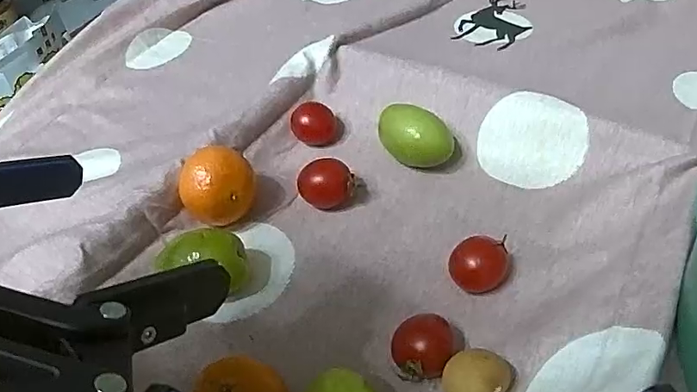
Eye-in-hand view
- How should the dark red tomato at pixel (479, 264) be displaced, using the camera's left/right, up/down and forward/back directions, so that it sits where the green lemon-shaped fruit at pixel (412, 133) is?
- 3.4cm left / 7.8cm up / 5.7cm forward
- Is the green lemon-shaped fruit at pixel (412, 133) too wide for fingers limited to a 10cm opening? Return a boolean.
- false
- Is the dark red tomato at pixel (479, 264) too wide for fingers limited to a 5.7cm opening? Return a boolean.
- false
